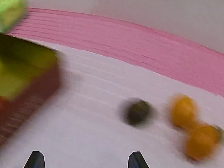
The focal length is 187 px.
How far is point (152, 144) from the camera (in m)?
0.198
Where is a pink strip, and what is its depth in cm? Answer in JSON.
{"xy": [178, 53], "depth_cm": 31.8}
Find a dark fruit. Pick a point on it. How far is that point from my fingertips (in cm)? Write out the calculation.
Where the fingertips would meet: pixel (87, 159), depth: about 12.9 cm
Dark fruit: pixel (137, 111), depth: about 20.6 cm
Forward = object depth - fingertip depth = 20.6 - 12.9 = 7.7 cm
Right of the fingertips: about 5.7 cm
Down from the fingertips: about -3.2 cm
Distance = sqrt(forward^2 + right^2 + down^2) = sqrt(7.7^2 + 5.7^2 + (-3.2)^2) = 10.1 cm
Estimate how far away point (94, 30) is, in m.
0.367
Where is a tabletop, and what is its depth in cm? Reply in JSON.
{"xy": [93, 90], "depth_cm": 25.4}
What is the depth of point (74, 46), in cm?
32.7
